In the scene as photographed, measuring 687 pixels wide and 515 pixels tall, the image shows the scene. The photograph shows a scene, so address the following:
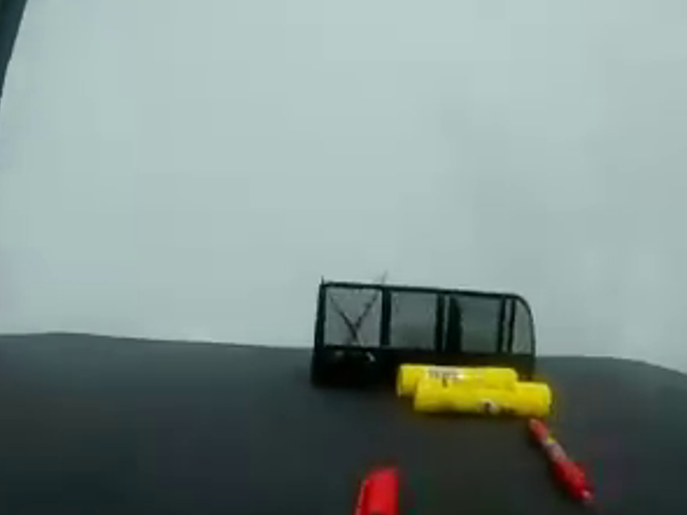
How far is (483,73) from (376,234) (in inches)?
13.45

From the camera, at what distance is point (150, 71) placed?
2.525 ft

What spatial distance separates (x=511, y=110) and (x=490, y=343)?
0.44 m

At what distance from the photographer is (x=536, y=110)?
78.1cm

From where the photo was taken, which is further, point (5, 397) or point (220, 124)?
point (220, 124)

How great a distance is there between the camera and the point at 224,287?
29.82 inches

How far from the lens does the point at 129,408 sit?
320 millimetres

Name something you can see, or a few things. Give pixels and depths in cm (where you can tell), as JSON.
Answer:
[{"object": "mesh holder", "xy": [425, 327]}, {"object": "pen", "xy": [557, 460], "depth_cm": 24.3}]

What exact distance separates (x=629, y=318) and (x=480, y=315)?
42.2 cm

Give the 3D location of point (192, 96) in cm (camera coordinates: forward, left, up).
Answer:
(76.9, 24.7, 27.7)

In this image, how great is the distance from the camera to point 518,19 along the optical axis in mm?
790

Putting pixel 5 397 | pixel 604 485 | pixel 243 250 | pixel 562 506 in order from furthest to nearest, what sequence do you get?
pixel 243 250 > pixel 5 397 > pixel 604 485 > pixel 562 506

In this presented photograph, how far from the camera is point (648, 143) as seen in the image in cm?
78.0

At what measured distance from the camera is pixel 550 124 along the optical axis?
0.78 meters

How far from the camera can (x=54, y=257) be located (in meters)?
0.75

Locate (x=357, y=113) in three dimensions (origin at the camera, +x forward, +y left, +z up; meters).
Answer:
(0.775, -0.023, 0.235)

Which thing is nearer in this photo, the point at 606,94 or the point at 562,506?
the point at 562,506

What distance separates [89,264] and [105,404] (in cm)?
50.4
